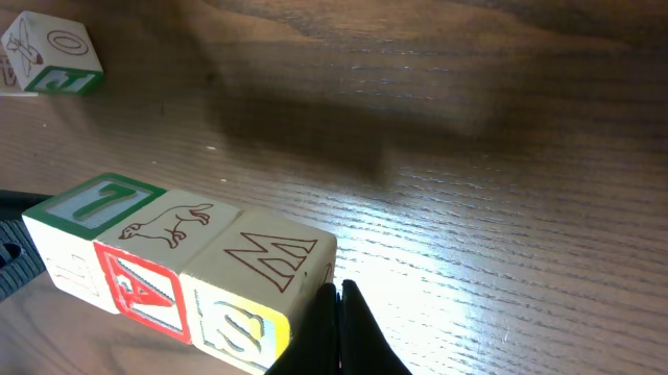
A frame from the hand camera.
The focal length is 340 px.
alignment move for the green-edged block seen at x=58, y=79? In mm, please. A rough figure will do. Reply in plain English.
Shift it 150 mm to the left and 48 mm up.
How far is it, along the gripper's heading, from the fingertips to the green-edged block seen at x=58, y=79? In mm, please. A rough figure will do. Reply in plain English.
Approx. 119 mm.
